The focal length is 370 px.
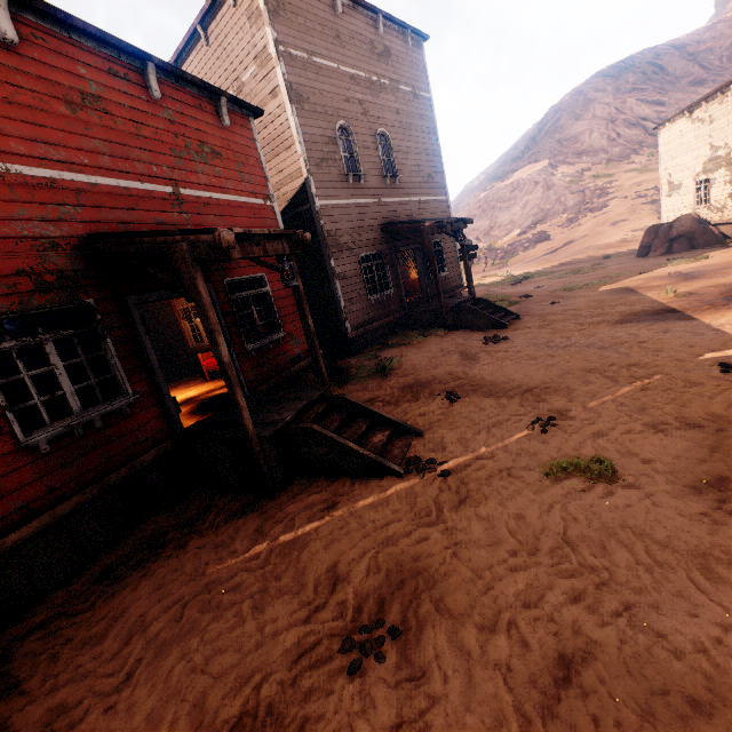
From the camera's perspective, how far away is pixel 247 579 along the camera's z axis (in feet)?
12.5

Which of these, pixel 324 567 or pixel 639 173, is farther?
pixel 639 173

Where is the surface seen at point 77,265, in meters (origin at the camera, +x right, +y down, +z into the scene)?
(-3.94, -1.37, 5.00)

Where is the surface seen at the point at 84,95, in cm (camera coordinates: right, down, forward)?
(-413, -397, 537)

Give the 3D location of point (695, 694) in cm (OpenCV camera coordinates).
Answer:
(191, 191, 212)

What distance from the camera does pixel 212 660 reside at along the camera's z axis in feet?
10.1

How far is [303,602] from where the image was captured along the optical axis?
3.40 metres

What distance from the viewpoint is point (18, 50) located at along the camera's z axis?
4.68 metres

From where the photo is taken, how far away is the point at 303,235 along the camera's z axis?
5.98m

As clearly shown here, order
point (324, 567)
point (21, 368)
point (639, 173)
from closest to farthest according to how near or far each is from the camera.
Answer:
point (324, 567) → point (21, 368) → point (639, 173)

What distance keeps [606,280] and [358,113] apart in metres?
12.0

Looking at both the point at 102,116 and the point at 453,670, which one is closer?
the point at 453,670

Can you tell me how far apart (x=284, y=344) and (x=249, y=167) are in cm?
424

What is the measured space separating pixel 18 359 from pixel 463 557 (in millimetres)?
5463

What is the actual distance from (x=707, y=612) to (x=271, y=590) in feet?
11.5

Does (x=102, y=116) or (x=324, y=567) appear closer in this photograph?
(x=324, y=567)

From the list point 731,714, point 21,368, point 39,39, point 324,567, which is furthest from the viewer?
point 39,39

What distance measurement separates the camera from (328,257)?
11148mm

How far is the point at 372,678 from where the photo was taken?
2.62m

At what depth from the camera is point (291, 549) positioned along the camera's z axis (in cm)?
414

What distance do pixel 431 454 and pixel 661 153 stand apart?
29231 millimetres

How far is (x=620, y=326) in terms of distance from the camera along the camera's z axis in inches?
359

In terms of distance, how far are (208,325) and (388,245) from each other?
983cm
